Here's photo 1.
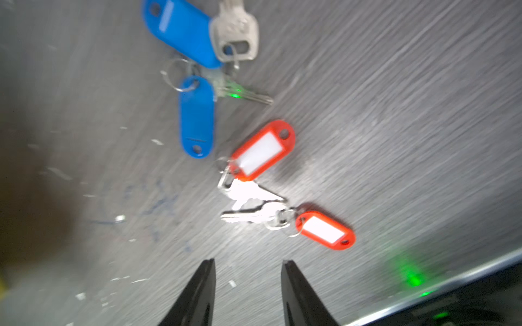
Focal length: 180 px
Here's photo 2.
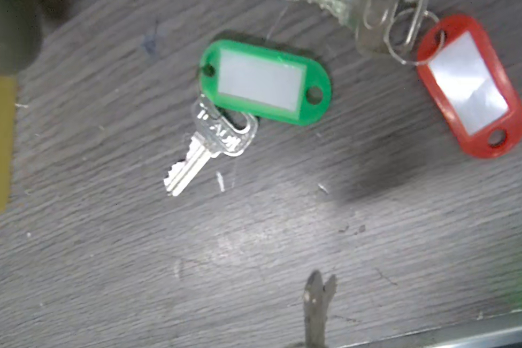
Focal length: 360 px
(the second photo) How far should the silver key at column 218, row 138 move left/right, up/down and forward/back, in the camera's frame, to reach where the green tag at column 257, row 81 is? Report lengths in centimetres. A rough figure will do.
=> 2 cm to the right, 2 cm up and 2 cm back.
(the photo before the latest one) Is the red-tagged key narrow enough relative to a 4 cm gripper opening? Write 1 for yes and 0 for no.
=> 1
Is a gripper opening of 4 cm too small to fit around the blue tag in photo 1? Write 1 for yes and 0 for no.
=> 0
